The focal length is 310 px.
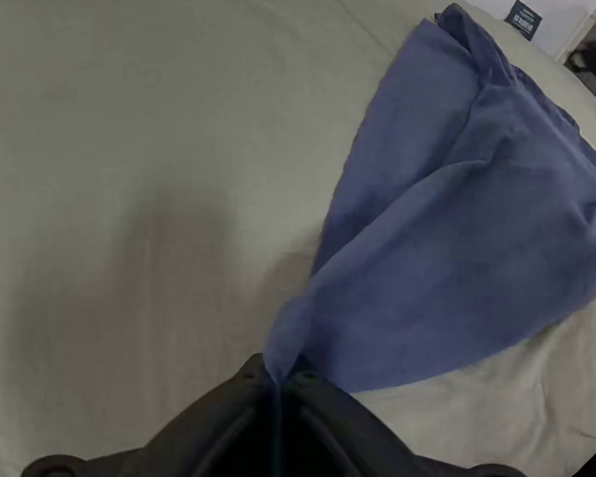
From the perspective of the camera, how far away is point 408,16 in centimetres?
37.4

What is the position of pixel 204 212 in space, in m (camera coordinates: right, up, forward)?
(-0.046, 0.013, 0.149)

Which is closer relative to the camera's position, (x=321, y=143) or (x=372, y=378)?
(x=372, y=378)

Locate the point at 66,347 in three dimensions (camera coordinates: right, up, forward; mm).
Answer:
(-102, -50, 108)

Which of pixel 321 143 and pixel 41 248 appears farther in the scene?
pixel 321 143

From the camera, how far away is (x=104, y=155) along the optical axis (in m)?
0.14

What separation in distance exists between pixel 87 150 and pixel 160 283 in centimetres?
8.7

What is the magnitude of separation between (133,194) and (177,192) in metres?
0.02

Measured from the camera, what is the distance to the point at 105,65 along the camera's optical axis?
16.9 cm

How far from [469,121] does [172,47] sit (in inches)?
10.08

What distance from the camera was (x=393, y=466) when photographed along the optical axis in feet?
0.17

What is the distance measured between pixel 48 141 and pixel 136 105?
2.28 inches

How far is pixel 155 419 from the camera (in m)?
0.11

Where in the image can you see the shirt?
(468, 202)

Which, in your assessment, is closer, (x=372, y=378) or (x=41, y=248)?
(x=41, y=248)

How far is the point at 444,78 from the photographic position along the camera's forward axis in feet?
0.87

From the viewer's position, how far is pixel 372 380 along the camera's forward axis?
0.15 metres

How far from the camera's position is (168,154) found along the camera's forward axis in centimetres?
15.4
